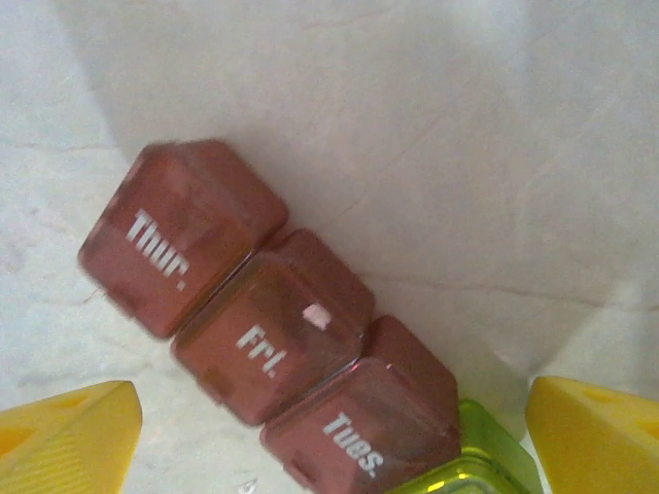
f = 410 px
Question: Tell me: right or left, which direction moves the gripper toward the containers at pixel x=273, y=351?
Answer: left

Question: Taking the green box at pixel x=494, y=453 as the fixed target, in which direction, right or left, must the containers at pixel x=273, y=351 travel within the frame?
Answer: right

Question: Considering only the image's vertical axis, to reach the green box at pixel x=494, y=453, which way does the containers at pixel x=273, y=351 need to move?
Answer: down

